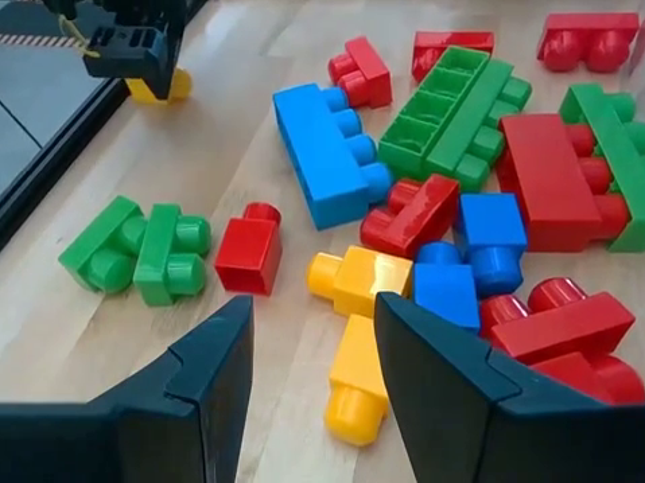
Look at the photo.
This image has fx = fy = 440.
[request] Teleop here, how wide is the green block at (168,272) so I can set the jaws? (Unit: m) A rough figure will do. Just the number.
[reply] 0.04
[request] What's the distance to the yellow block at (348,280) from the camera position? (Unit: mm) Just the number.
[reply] 245
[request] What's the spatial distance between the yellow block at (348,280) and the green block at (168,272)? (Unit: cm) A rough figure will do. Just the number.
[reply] 11
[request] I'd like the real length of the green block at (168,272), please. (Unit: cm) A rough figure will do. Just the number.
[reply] 7
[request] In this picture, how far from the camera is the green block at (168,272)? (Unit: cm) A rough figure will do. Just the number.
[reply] 28
